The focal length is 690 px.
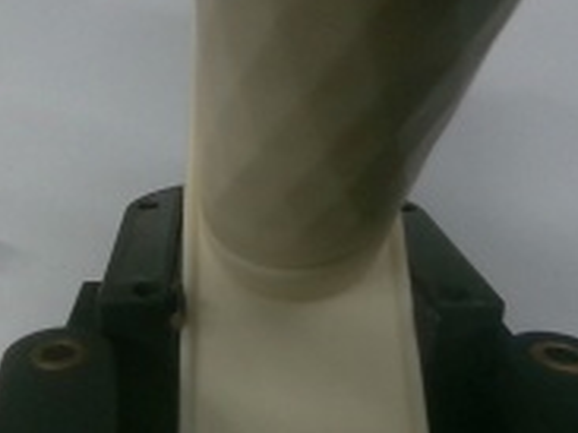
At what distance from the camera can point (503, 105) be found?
0.202m

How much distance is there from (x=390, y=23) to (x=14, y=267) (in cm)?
14.8

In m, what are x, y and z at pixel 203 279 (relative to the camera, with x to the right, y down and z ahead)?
(-0.011, 0.008, 0.084)

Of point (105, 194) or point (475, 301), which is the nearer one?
point (475, 301)

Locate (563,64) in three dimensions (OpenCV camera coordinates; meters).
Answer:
(0.079, -0.044, 0.210)

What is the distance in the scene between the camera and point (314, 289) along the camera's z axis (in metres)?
0.083

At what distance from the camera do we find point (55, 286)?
0.170 m

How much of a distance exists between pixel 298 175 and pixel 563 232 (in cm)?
13.6

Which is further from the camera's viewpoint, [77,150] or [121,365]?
[77,150]

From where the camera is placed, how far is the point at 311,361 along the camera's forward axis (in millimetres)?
79

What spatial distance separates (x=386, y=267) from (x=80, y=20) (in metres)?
0.164

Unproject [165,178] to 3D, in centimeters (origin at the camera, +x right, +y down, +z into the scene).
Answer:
(-3.4, -1.0, 18.7)

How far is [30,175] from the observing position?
185 mm

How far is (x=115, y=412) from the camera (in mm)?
64

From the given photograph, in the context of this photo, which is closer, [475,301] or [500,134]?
[475,301]

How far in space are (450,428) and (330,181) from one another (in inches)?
1.39

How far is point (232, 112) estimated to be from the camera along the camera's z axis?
0.064 meters

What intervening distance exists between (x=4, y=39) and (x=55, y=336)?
0.163 metres

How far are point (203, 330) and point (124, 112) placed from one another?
0.130m

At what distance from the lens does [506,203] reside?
18.7 cm

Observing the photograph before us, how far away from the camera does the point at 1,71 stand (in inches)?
7.95
